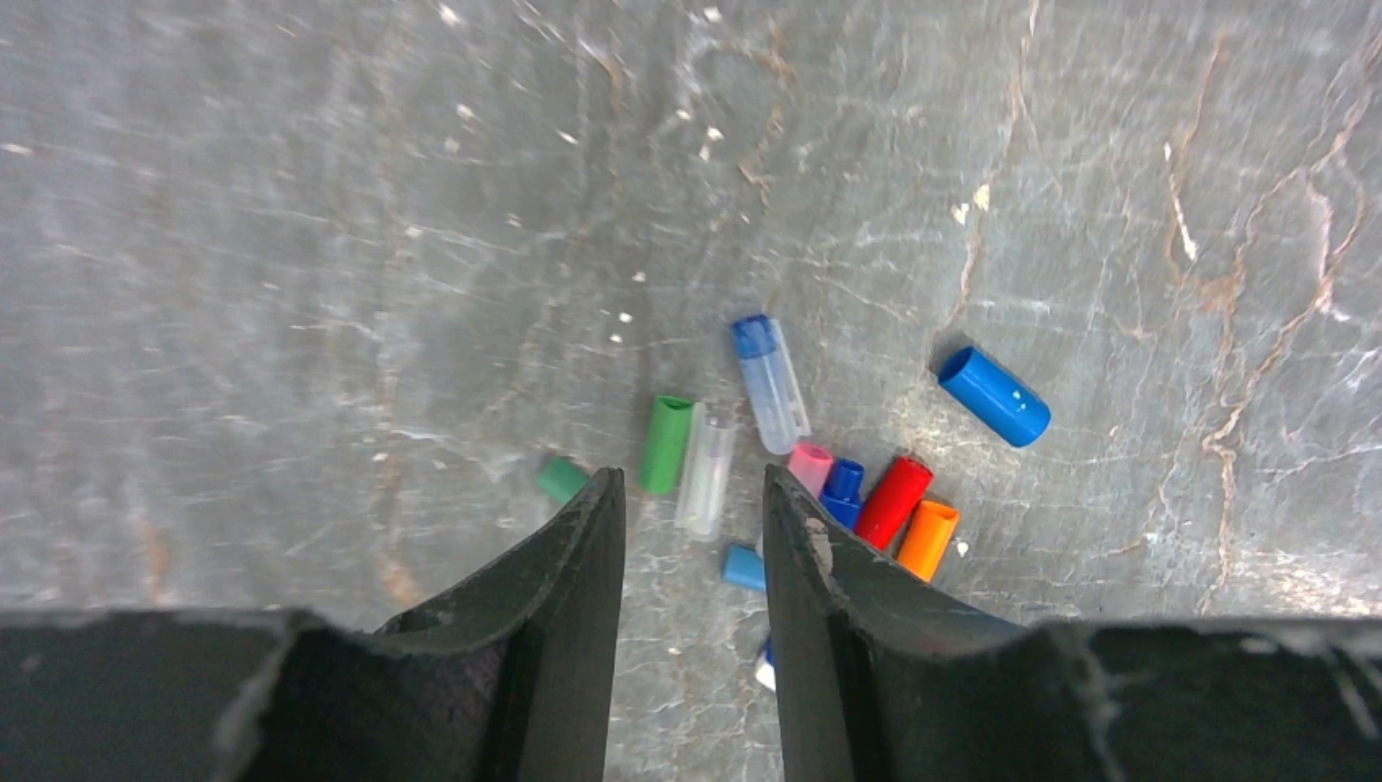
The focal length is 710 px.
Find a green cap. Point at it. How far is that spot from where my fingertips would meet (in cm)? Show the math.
Where the fingertips would meet: at (692, 481), depth ≈ 14.9 cm
Green cap: at (668, 427), depth ≈ 22.3 cm
Ahead = object depth − fingertip depth = 22.3 − 14.9 = 7.4 cm
Right of the fingertips ≈ -0.8 cm
Down from the fingertips ≈ -0.8 cm
Straight-line distance = √(ahead² + right² + down²) = √(7.4² + (-0.8)² + (-0.8)²) = 7.5 cm
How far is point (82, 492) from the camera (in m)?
0.263
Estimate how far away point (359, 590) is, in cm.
26.1
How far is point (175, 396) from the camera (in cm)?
24.7
